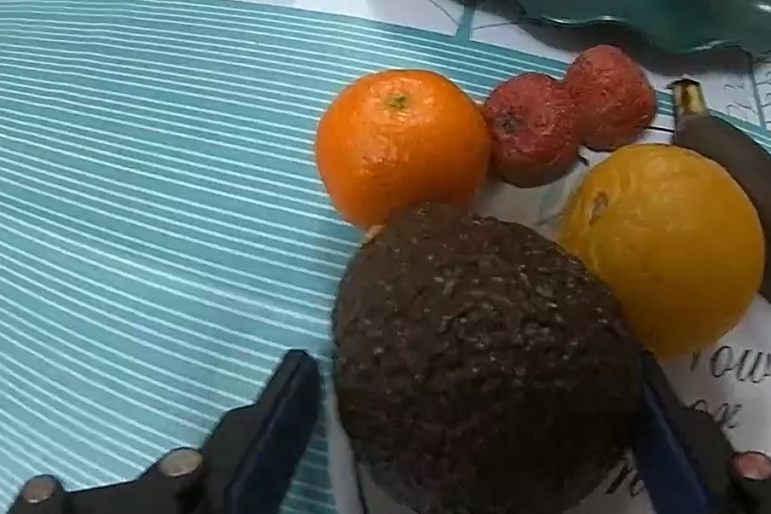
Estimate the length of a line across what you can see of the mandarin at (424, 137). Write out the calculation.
True size ≈ 4.3 cm
Edge pixels: (316, 163), (486, 123)
Apparent size = √((486 − 316)² + (163 − 123)²) = 175 px
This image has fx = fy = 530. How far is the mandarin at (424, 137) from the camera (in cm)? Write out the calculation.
Depth = focal length × true size ÷ apparent size = 530 × 4.3 ÷ 175 = 13.0 cm
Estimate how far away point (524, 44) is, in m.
0.19
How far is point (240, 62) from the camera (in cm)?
16.9
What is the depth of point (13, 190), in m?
0.14
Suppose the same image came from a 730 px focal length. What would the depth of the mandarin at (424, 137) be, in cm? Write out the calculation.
Depth = focal length × true size ÷ apparent size = 730 × 4.3 ÷ 175 = 17.9 cm
